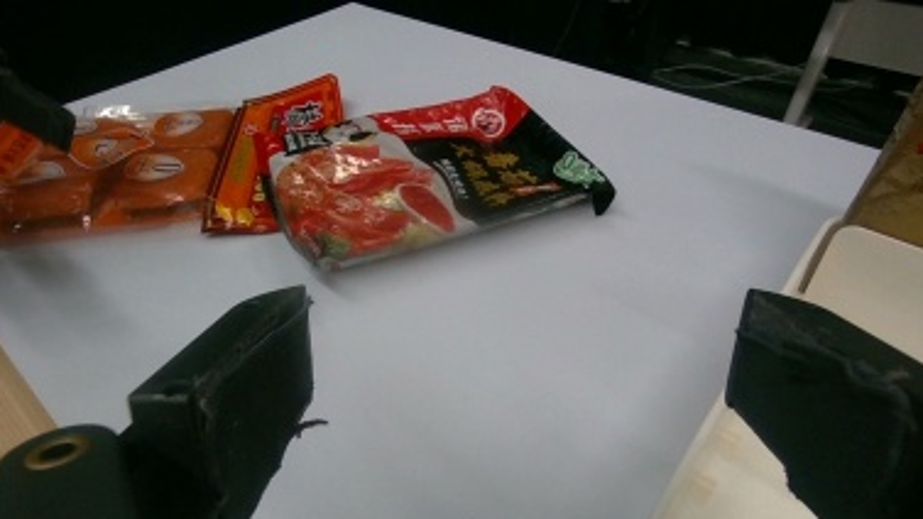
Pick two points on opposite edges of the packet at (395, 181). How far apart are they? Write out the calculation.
Actual size ≈ 19.3 cm
Endpoints: (277, 205), (570, 147)
Apparent size = √((570 - 277)² + (205 - 147)²) = 299 px
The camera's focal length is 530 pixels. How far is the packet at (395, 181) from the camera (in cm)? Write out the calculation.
Depth = focal length · actual size / apparent size = 530 · 19.3 / 299 = 34.2 cm
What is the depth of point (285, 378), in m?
0.081
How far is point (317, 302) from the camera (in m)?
0.303
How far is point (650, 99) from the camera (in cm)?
46.6
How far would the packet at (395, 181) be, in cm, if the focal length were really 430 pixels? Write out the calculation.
Depth = focal length · actual size / apparent size = 430 · 19.3 / 299 = 27.8 cm
